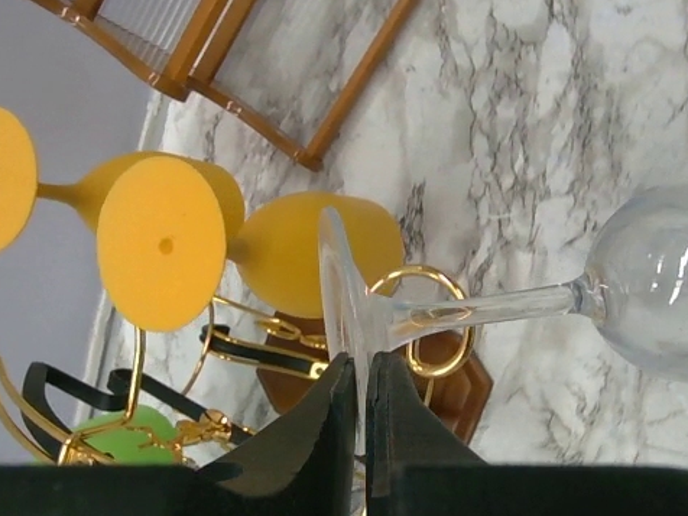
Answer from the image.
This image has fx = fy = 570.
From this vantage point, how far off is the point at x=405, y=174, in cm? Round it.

50

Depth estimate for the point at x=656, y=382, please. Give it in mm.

385

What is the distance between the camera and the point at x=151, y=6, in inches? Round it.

21

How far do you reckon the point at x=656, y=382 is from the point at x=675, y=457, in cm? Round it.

5

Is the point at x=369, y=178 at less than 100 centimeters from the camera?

Yes.

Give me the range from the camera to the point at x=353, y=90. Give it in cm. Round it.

51

